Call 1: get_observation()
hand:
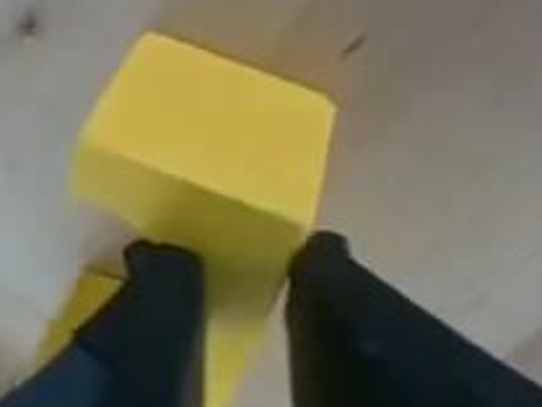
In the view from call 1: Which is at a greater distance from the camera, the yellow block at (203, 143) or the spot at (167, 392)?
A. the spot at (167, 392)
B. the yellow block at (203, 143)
B
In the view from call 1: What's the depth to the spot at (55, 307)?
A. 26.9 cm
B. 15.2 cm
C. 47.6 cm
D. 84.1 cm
B
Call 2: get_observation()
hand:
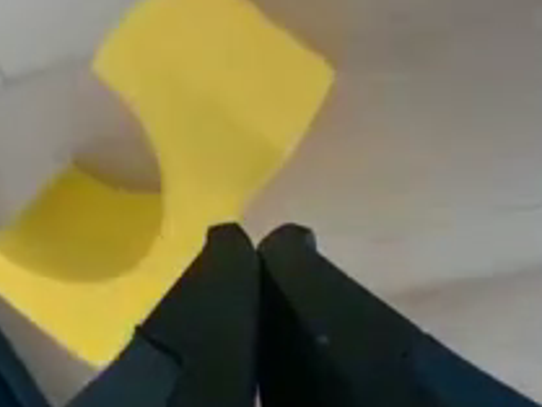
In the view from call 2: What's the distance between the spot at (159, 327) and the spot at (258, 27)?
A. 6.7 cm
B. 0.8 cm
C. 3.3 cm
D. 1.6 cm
A
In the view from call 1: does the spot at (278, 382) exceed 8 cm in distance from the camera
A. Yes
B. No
A
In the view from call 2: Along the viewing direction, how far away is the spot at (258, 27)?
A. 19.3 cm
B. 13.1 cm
B
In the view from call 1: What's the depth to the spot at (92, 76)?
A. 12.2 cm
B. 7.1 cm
A
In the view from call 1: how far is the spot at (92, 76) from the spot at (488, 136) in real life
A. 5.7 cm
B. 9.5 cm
A
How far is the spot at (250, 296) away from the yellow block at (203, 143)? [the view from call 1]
1.9 cm
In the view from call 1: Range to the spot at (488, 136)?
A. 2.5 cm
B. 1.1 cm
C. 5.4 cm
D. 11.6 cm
D
